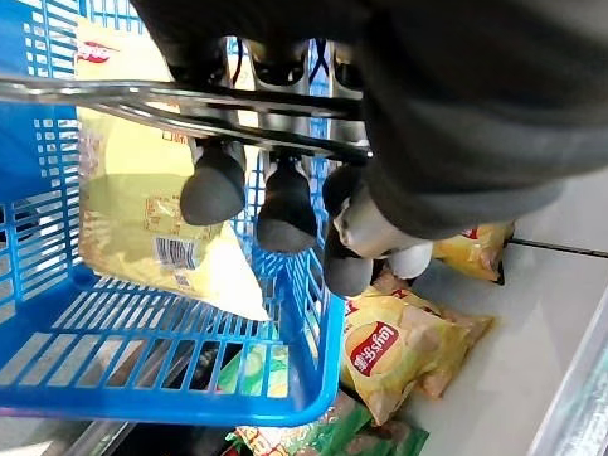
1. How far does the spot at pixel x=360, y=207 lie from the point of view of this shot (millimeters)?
Around 102 mm.
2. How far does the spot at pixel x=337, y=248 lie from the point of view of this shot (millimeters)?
Around 127 mm.
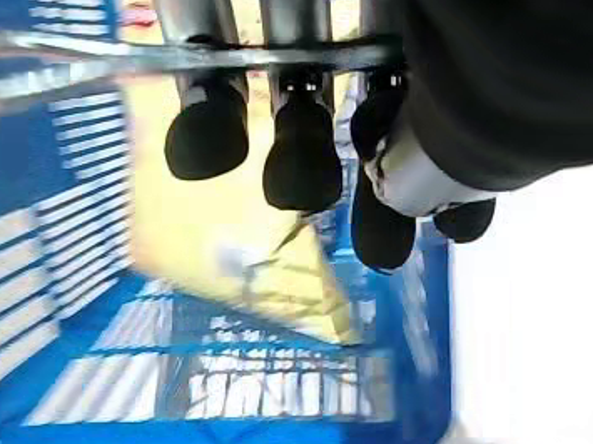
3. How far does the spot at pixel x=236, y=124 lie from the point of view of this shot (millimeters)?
Around 129 mm.
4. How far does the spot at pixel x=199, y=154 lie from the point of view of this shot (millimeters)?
Around 124 mm.
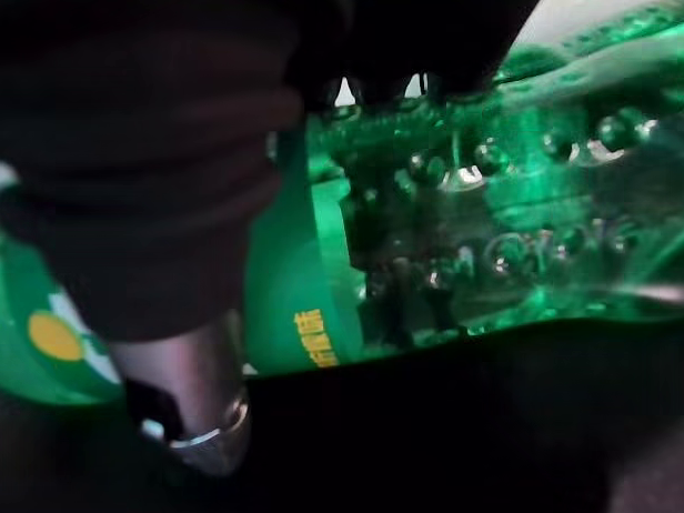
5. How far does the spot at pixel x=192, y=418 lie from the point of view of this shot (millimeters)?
Around 71 mm.
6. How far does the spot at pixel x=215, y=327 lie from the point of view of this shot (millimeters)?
Around 65 mm.
